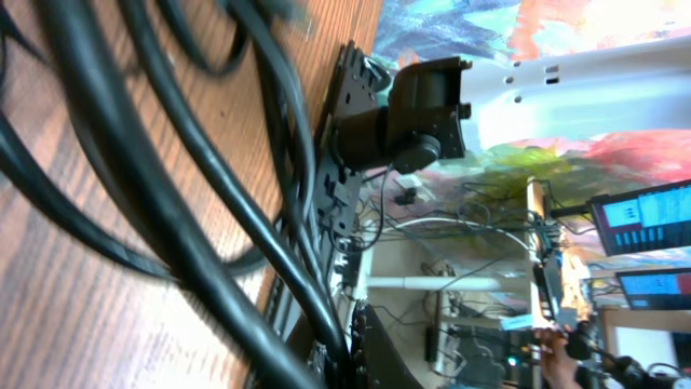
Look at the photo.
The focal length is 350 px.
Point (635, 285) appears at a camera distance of 160.3 centimetres.
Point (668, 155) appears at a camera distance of 103.5 centimetres.
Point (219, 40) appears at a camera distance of 31.8 centimetres.
